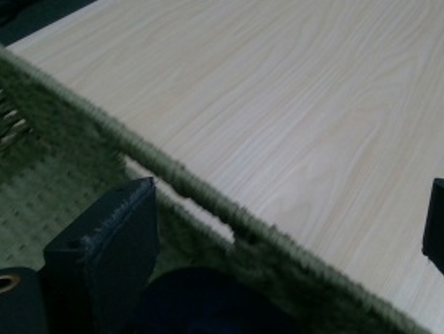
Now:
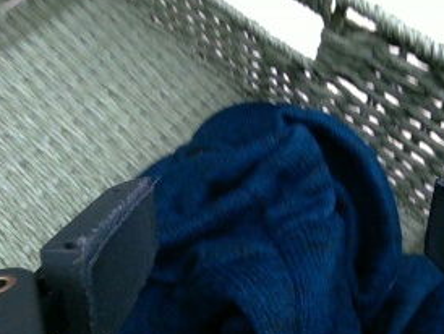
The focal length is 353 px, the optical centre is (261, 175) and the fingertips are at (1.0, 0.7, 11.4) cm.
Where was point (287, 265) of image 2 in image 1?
out of view
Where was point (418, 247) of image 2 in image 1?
out of view
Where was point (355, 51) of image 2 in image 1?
[263, 257]
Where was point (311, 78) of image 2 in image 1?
[234, 262]
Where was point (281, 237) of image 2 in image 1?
out of view
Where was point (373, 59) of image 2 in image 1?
[279, 265]
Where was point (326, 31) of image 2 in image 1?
[237, 237]
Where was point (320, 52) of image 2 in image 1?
[236, 248]
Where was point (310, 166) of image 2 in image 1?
out of view
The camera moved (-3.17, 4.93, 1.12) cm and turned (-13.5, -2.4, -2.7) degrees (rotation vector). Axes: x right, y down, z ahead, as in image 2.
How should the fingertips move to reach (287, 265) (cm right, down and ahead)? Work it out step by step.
In image 1: out of view, so can't triangulate
Estimated depth ~ 12.5 cm
Right of the camera = (x - centre x) * depth / focal length = (287 - 261) * 12.5 / 353 = 0.9 cm
Down from the camera = (y - centre y) * depth / focal length = (265 - 175) * 12.5 / 353 = 3.2 cm
Offset = (right, down, depth) - fingertips = (0.9, 3.2, 12.5) - (1.0, 0.7, 11.4) = (-0.1, 2.5, 1.1) cm
Between the fingers? no
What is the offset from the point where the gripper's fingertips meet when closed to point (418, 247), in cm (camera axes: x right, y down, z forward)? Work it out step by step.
In image 1: out of view, so can't triangulate
Estimated depth ~ 20.7 cm
Right of the camera = (x - centre x) * depth / focal length = (418 - 261) * 20.7 / 353 = 9.2 cm
Down from the camera = (y - centre y) * depth / focal length = (247 - 175) * 20.7 / 353 = 4.2 cm
Offset = (right, down, depth) - fingertips = (9.2, 4.2, 20.7) - (1.0, 0.7, 11.4) = (8.2, 3.5, 9.3) cm
Between the fingers? no
